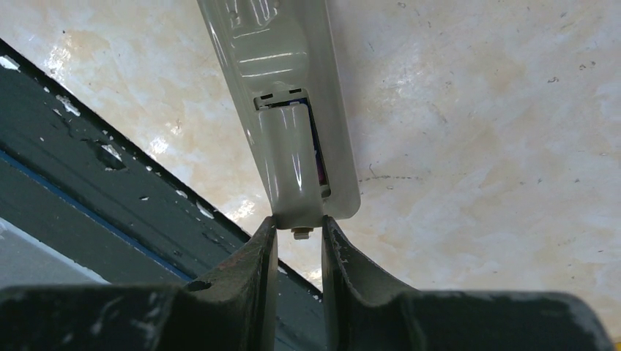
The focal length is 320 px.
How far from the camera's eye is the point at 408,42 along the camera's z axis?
13.8 centimetres

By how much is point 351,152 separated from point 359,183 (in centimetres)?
3.0

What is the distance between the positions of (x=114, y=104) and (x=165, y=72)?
0.038 meters

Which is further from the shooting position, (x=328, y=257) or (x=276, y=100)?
(x=276, y=100)

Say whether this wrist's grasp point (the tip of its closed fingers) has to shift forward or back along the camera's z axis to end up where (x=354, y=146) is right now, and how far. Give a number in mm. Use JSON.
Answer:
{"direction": "forward", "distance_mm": 19}

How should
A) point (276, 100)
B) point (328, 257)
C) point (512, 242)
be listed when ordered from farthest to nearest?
point (512, 242), point (276, 100), point (328, 257)

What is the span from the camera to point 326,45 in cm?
12.6

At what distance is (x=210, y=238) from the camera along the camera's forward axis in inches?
8.46

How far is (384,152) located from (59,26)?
0.558ft

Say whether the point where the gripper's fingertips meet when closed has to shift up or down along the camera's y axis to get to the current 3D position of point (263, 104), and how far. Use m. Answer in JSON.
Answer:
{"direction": "up", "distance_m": 0.051}

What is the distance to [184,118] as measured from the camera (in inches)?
6.64

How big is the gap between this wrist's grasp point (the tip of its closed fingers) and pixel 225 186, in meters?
0.065

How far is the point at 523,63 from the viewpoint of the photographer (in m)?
0.137

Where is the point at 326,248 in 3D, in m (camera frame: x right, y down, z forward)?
(0.005, 0.023, 0.100)

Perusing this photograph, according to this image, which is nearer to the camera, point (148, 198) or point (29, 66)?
point (29, 66)

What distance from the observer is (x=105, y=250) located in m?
0.222

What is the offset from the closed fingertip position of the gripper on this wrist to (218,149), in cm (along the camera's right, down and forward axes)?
(-4.8, -3.6, 2.8)

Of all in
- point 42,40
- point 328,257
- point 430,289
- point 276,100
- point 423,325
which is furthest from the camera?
point 430,289

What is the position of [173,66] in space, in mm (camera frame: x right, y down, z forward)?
(-67, -55, 154)

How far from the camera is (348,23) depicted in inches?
5.35

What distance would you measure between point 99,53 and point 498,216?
9.08 inches

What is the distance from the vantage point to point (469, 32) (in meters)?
0.133

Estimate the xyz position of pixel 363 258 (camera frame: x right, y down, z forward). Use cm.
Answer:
(1.6, 2.4, 9.3)

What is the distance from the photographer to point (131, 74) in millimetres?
158

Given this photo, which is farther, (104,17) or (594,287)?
(594,287)

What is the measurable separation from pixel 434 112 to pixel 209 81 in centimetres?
11.2

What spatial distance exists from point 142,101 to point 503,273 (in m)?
0.242
